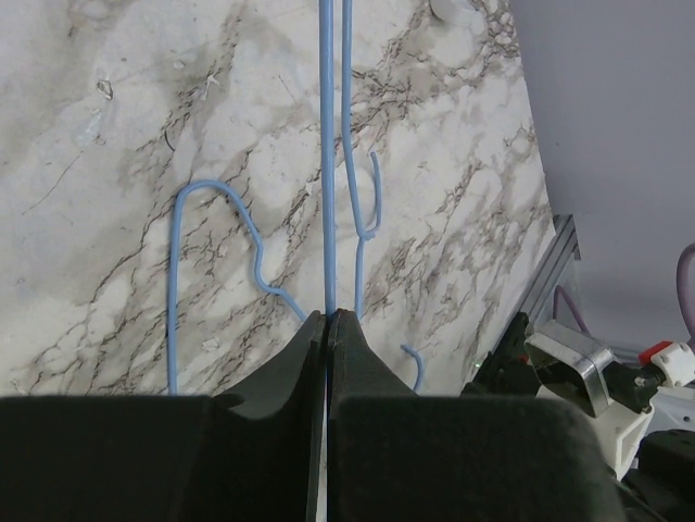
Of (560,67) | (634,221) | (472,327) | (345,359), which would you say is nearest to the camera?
(345,359)

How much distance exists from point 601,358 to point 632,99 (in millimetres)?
432

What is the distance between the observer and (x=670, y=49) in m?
0.457

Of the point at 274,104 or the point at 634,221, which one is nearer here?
the point at 274,104

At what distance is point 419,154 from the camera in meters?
0.384

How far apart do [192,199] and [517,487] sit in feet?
0.779

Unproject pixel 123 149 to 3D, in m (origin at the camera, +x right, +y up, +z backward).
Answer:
(-0.113, 0.058, -0.210)

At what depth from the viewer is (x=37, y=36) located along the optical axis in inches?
7.17

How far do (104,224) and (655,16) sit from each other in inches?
22.00

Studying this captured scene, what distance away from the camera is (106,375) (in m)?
0.213

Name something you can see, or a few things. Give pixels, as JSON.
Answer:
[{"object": "raised blue hanger", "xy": [326, 163]}]

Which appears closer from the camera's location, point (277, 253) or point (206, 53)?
point (206, 53)

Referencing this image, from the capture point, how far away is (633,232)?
0.615 meters

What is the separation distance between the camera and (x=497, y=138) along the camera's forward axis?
48.8cm

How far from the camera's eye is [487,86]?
1.512ft

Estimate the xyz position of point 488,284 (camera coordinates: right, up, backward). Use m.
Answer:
(0.161, -0.021, -0.501)

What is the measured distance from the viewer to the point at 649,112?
0.505 metres

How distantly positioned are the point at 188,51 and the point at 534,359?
264mm
